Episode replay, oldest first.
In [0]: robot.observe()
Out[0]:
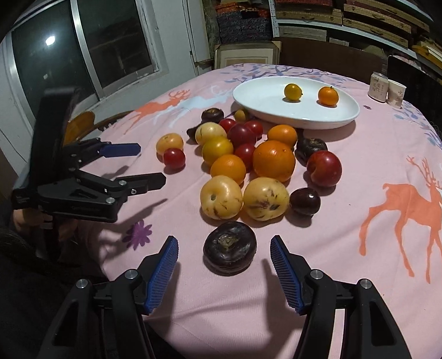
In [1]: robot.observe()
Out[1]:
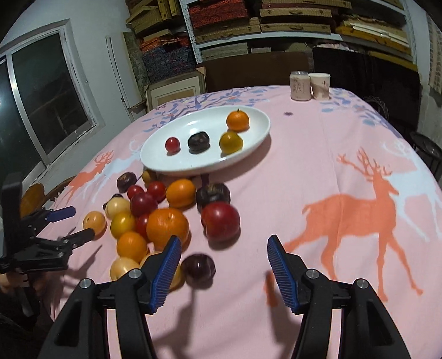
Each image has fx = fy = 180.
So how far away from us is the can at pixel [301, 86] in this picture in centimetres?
45.0 cm.
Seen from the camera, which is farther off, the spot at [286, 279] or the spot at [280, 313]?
The spot at [280, 313].
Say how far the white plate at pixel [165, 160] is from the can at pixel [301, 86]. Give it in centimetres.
43.7 cm.
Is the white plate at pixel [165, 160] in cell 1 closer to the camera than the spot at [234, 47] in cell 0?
Yes.
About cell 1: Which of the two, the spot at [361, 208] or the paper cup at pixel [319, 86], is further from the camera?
The paper cup at pixel [319, 86].
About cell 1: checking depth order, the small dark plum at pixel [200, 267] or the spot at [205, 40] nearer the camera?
The small dark plum at pixel [200, 267].
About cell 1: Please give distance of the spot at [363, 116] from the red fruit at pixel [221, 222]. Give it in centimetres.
43.3 cm.
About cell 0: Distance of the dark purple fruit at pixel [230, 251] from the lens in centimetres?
12.6 cm.
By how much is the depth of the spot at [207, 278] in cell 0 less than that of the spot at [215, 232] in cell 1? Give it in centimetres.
3.8 cm.
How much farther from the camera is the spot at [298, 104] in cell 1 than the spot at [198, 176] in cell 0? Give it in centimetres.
24.1 cm.
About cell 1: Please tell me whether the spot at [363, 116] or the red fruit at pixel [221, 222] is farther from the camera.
The spot at [363, 116].
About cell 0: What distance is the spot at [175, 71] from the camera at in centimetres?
135.4 cm.
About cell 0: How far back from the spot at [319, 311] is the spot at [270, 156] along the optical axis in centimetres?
12.9 cm.
